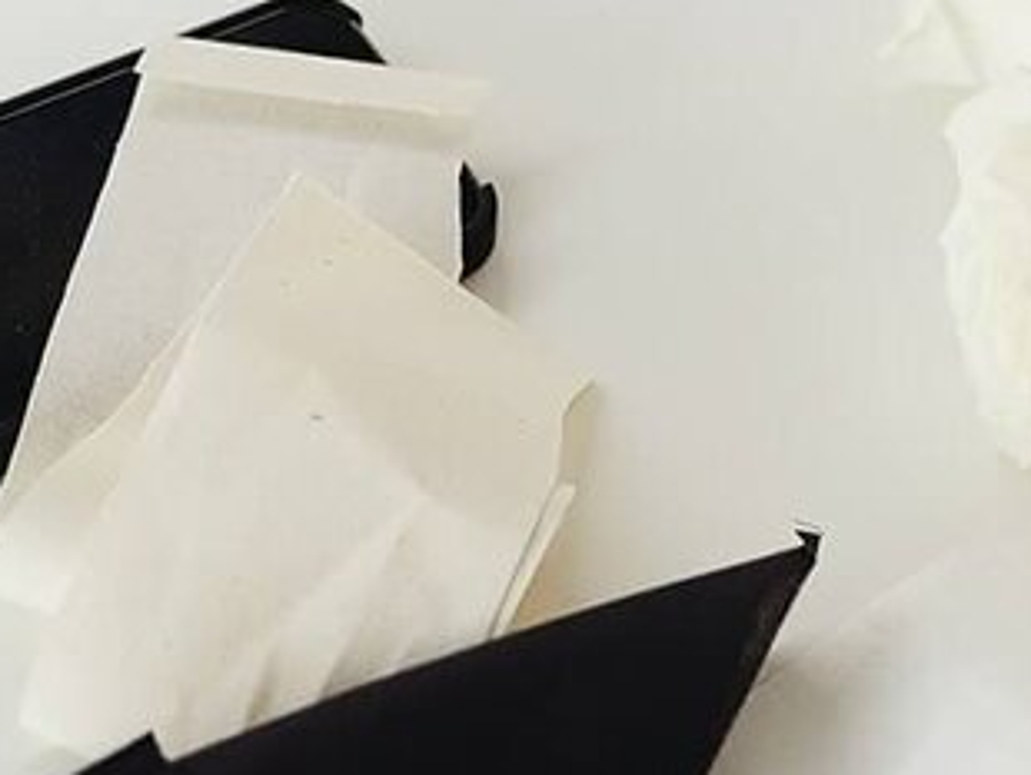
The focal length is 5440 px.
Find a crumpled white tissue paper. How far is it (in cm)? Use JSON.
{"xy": [274, 414], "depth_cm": 88.8}
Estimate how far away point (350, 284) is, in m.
0.909
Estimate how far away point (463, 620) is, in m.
0.882
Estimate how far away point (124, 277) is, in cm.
91.4
